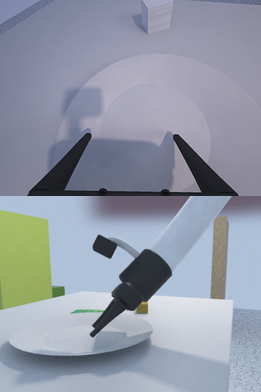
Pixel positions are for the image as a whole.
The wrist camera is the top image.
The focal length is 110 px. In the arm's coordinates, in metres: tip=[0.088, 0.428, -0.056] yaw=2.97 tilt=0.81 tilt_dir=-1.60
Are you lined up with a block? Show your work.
Block: at (156, 14)
Where the gripper would land, going straight down: (133, 137)
Error right in the image: about 0.052 m
Error up in the image: about 0.238 m
Image right, in the arm's axes = (cos(yaw), sin(yaw)) = (cos(2.97), sin(2.97)) = (-0.985, 0.171)
Image up, in the arm's axes = (-sin(yaw), cos(yaw)) = (-0.171, -0.985)
Move = error right * image right + error up * image up = 0.052 * (-0.985, 0.171) + 0.238 * (-0.171, -0.985) = (-0.092, -0.226) m
Goal = tip + move = (0.088, 0.428) + (-0.092, -0.226) = (-0.004, 0.202) m
Length of the move = sqrt((-0.092)^2 + (-0.226)^2) = 0.244 m
Lined up (within 0.02 m)? 0.244 >= 0.02, so no
